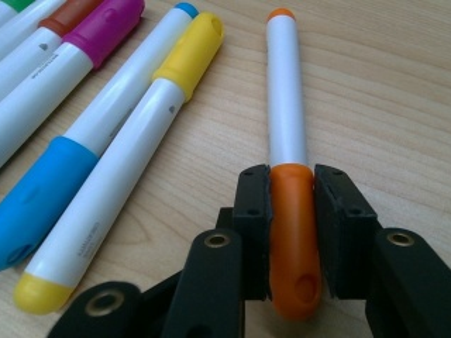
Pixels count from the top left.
(1) Please, the length of the marker at column 58, row 265?
Solution: Around 13.4cm
(2) Give me the width of the marker at column 58, row 265, please.
Solution: Around 1.4cm
(3) camera to the marker at column 58, row 265 distance pls
Solution: Around 9.3cm
